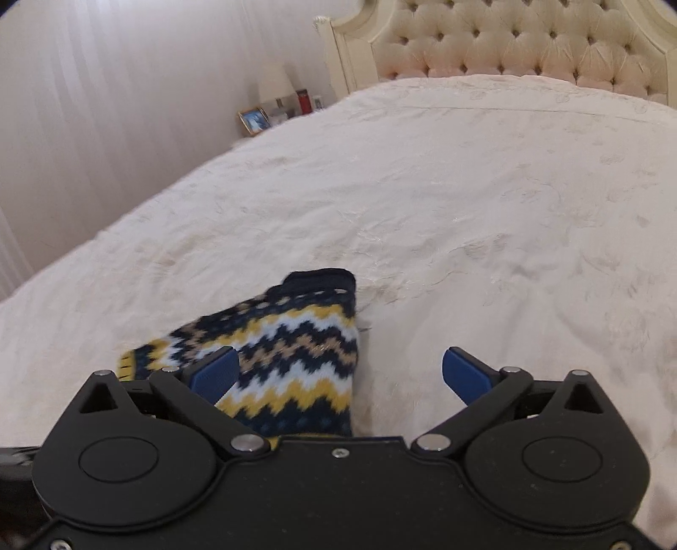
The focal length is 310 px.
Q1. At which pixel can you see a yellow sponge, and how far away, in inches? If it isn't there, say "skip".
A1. skip

Q2. Give a pixel on the lamp, and its distance along the optical axis in inches. If it isn't there, say "skip".
A2. (275, 85), 54.7 inches

Q3. Give the pixel coordinates of a tufted cream headboard. If it isn't there, say "skip".
A3. (508, 47)

Q4. the spot at (220, 90) or the spot at (477, 146) nearer to camera
Answer in a sentence.
A4. It looks like the spot at (477, 146) is nearer.

